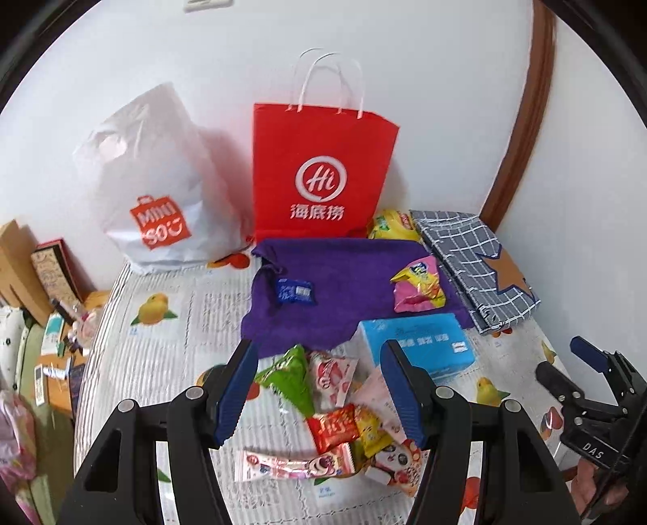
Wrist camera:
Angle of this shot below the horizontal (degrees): 39
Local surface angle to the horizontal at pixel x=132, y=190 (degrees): 72
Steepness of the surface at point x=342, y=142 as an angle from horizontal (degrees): 86
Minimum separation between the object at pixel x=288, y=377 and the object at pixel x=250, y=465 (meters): 0.042
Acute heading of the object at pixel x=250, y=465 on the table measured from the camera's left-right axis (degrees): 8
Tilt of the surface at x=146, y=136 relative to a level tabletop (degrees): 83
